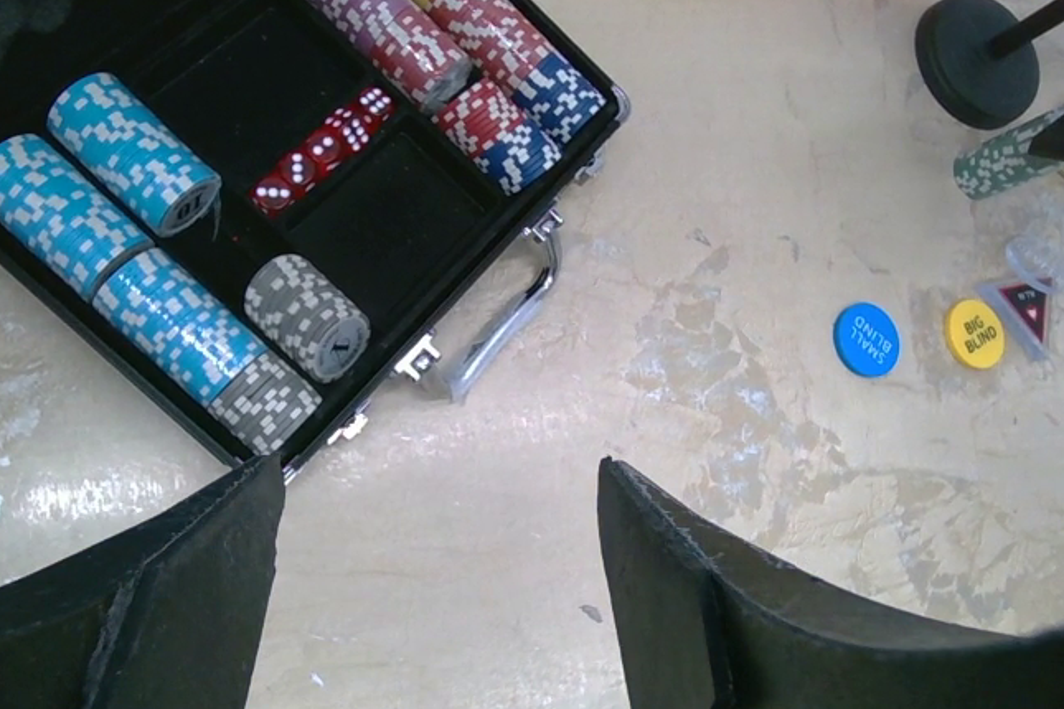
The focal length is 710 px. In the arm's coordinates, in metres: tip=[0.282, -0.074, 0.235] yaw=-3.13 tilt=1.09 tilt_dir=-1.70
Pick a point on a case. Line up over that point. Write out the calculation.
Case: pixel (7, 22)
Where the gripper would land: (339, 499)
Offset right in the image ≈ -0.155 m
Offset up in the image ≈ 0.193 m
Image right, in the arm's axes = (cos(yaw), sin(yaw)) = (cos(-3.13), sin(-3.13)) = (-1.000, -0.012)
Image up, in the arm's axes = (-sin(yaw), cos(yaw)) = (0.012, -1.000)
Move = offset right * image right + offset up * image up = -0.155 * (-1.000, -0.012) + 0.193 * (0.012, -1.000) = (0.157, -0.191) m
New position = tip + move = (0.282, -0.074) + (0.157, -0.191) = (0.439, -0.265) m
Distance to move = sqrt(0.157^2 + (-0.191)^2) = 0.247 m
Already lined up (within 0.02 m)? 0.247 >= 0.02, so no
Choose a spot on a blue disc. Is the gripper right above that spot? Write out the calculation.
Blue disc: pixel (866, 335)
Where the gripper would land: (339, 499)
Offset right in the image ≈ 0.338 m
Offset up in the image ≈ 0.111 m
Image right, in the arm's axes = (cos(yaw), sin(yaw)) = (cos(-3.13), sin(-3.13)) = (-1.000, -0.012)
Image up, in the arm's axes = (-sin(yaw), cos(yaw)) = (0.012, -1.000)
Move = offset right * image right + offset up * image up = 0.338 * (-1.000, -0.012) + 0.111 * (0.012, -1.000) = (-0.337, -0.115) m
New position = tip + move = (0.282, -0.074) + (-0.337, -0.115) = (-0.055, -0.189) m
Distance to move = sqrt((-0.337)^2 + (-0.115)^2) = 0.356 m
Lined up (within 0.02 m)? 0.356 >= 0.02, so no
